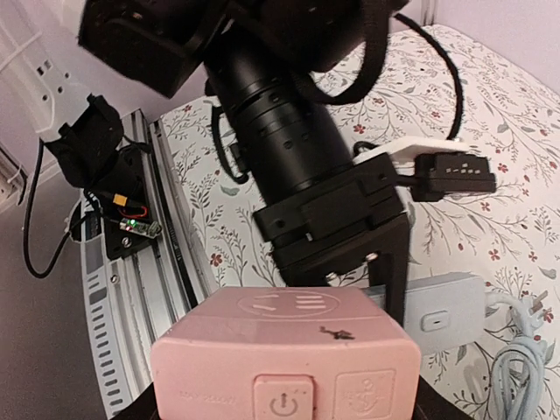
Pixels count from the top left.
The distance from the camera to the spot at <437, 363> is 21 cm.
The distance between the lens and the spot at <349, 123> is 40 cm.
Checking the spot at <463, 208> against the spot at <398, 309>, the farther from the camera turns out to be the spot at <463, 208>.
